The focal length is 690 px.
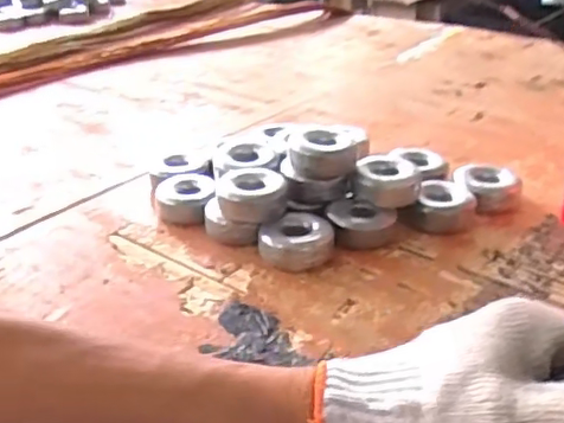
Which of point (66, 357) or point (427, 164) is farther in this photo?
point (427, 164)

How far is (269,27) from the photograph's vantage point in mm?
1513

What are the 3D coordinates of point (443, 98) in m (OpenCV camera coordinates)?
(0.248, -0.174, 1.086)

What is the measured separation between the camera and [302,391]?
290 mm

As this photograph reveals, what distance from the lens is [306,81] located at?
121.3 cm

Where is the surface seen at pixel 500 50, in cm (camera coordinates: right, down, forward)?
(39.7, -29.5, 129.7)

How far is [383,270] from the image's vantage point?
2.243 ft

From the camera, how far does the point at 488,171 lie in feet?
2.591

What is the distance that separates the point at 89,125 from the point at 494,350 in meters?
0.892

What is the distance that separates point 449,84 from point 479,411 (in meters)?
0.937

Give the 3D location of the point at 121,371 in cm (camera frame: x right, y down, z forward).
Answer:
(-7.2, 7.1, 30.1)

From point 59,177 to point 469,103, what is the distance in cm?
61.7

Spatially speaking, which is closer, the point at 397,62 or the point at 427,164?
the point at 427,164

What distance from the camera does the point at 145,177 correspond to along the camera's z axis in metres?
0.862

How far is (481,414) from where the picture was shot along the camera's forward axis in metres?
0.256

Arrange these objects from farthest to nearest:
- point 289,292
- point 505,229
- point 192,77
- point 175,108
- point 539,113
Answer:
point 192,77, point 175,108, point 539,113, point 505,229, point 289,292

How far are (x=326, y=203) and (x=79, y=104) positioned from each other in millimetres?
588

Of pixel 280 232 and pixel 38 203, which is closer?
pixel 280 232

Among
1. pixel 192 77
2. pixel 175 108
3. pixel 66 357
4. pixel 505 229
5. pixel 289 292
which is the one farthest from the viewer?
pixel 192 77

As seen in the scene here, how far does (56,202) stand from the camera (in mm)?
826

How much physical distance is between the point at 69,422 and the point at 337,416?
0.114 metres

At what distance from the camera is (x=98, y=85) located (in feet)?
4.115

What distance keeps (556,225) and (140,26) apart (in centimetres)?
109.4
